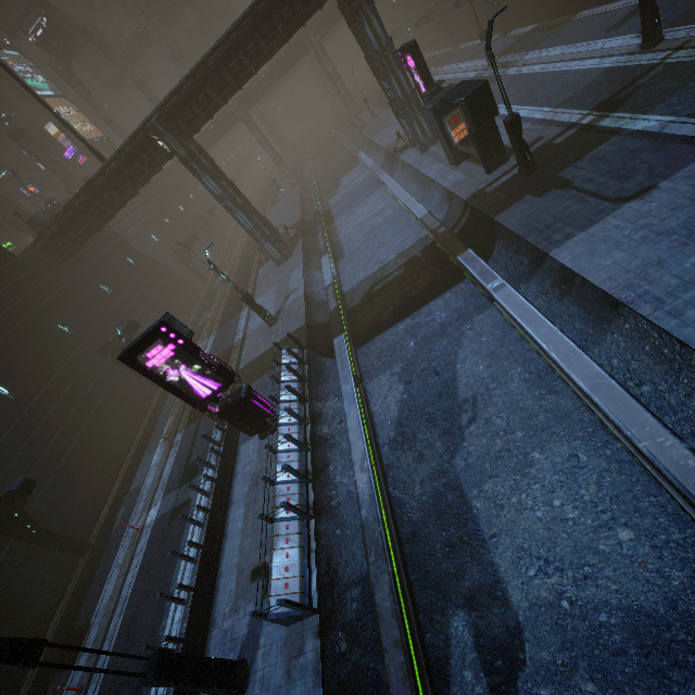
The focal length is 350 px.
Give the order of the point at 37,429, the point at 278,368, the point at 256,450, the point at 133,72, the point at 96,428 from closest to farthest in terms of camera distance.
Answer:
the point at 256,450, the point at 278,368, the point at 37,429, the point at 96,428, the point at 133,72

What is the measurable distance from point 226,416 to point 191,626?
246 inches

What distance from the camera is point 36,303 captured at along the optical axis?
73.8 feet

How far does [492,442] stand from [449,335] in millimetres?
4804

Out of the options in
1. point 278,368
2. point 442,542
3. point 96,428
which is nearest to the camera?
point 442,542

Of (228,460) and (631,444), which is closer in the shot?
(631,444)

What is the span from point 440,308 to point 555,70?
57.4ft

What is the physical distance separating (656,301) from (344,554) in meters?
10.2

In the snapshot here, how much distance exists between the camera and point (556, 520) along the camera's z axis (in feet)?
25.1

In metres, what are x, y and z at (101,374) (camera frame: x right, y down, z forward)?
(-16.72, 1.81, 23.62)

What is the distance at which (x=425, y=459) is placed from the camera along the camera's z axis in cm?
1052

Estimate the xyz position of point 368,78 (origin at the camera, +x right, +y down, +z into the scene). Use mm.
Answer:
(4753, -60328, 78000)

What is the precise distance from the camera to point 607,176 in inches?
469

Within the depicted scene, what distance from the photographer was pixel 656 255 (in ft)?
29.5

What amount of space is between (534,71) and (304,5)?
47.6ft

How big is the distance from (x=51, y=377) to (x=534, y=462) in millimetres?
25977

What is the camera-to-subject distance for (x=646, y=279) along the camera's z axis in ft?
28.6

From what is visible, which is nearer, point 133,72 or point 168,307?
point 168,307

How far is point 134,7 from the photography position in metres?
49.8

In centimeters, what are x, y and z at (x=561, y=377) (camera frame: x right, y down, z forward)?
(582, 81, 944)

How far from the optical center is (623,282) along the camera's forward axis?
9047mm

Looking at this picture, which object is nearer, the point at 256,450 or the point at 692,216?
the point at 692,216

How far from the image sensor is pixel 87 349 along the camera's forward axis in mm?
23766
